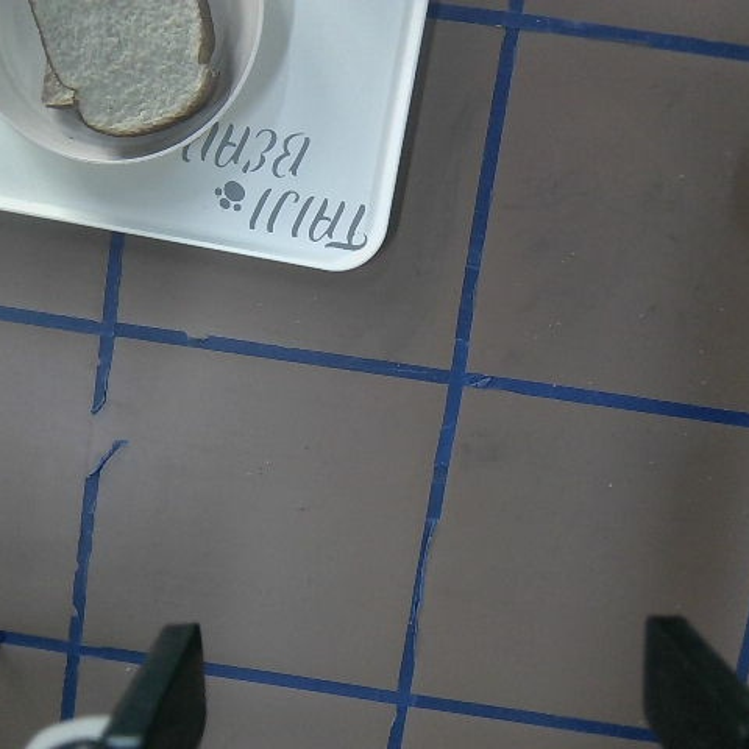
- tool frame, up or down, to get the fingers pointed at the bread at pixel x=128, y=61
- up
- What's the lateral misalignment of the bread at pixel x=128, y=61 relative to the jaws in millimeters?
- 166mm left
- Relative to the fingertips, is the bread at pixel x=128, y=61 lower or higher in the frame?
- higher
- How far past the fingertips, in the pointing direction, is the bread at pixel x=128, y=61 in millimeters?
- approx. 327mm
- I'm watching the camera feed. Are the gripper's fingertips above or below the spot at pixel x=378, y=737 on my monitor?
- above
